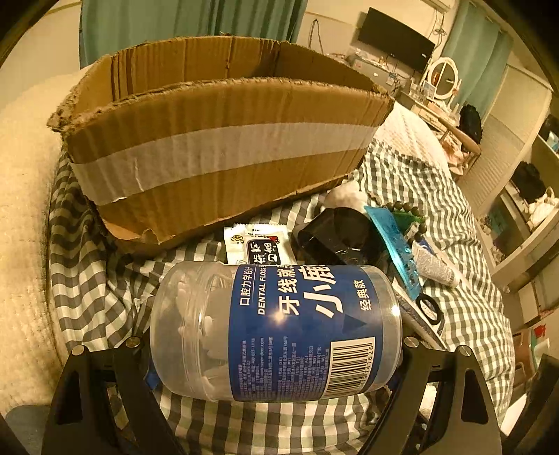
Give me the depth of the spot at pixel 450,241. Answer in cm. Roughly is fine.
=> approx. 25 centimetres
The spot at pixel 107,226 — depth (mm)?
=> approx. 100 millimetres
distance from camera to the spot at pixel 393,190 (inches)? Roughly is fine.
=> approx. 12 inches
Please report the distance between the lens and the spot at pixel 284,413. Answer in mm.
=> approx. 121 millimetres
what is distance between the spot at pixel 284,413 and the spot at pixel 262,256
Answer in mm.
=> approx. 133 millimetres
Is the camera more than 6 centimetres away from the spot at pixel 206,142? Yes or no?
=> yes
